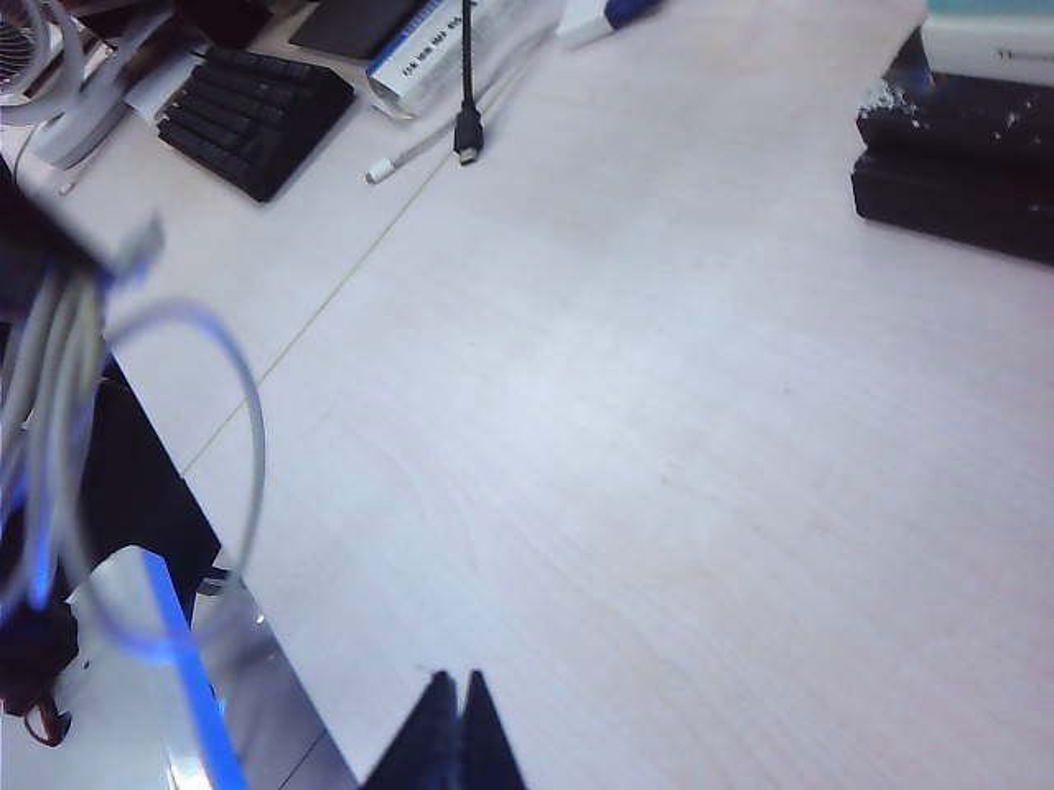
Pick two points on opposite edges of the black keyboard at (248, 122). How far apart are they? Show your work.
Actual size ≈ 13.3 cm
Opposite edges: (215, 172), (289, 61)
Size in the image = √((289 - 215)² + (172 - 61)²) = 133 px
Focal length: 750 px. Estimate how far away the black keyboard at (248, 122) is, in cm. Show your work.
Depth = focal length · actual size / size in the image = 750 · 13.3 / 133 = 75.0 cm
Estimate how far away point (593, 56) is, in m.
0.517
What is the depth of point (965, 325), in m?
0.281
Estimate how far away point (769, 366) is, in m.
0.316
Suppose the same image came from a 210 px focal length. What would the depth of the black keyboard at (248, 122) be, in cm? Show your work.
Depth = focal length · actual size / size in the image = 210 · 13.3 / 133 = 21.0 cm
